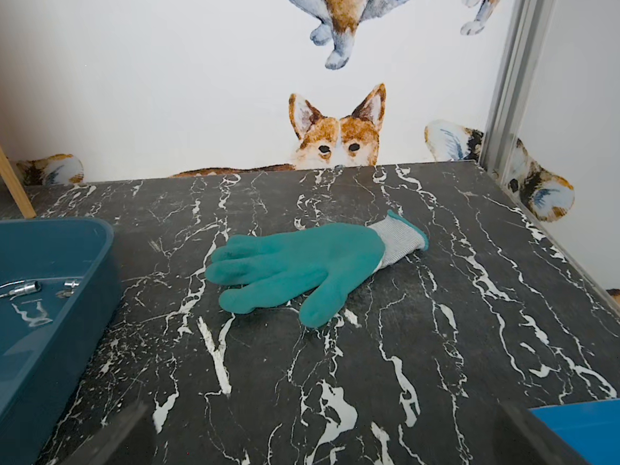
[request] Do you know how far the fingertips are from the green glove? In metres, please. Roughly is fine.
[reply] 0.26
